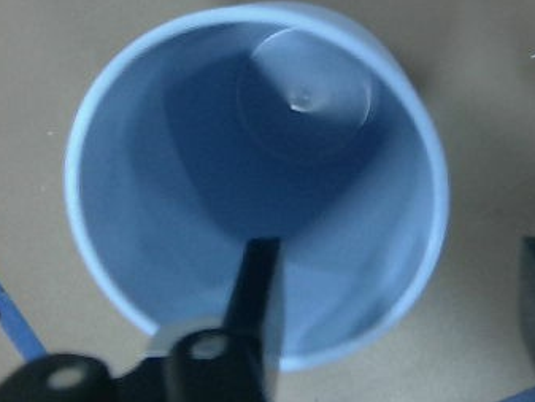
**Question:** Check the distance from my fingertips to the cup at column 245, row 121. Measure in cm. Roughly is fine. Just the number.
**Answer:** 10

